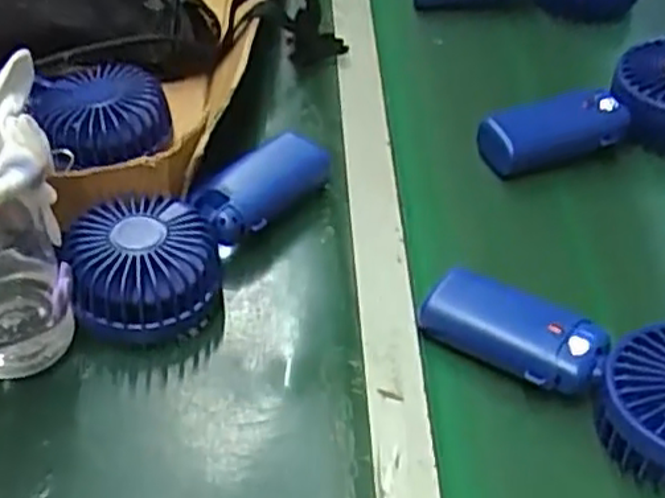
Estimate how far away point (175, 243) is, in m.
0.458
